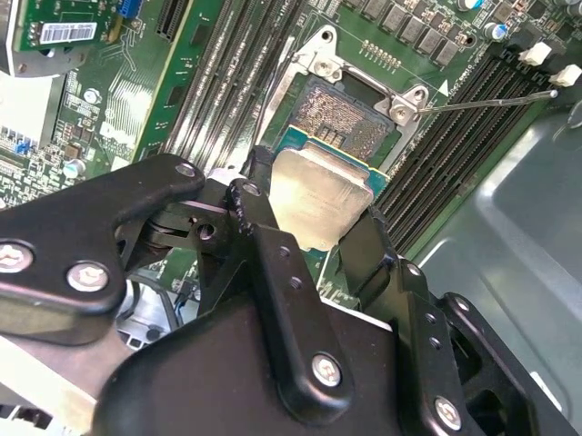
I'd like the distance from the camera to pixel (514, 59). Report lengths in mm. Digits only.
169
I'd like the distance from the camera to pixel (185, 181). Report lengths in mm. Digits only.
99
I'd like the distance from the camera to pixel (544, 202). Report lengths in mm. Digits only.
170
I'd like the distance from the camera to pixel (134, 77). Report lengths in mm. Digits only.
183
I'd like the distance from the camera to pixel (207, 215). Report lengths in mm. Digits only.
103
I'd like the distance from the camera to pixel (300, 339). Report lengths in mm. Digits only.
64
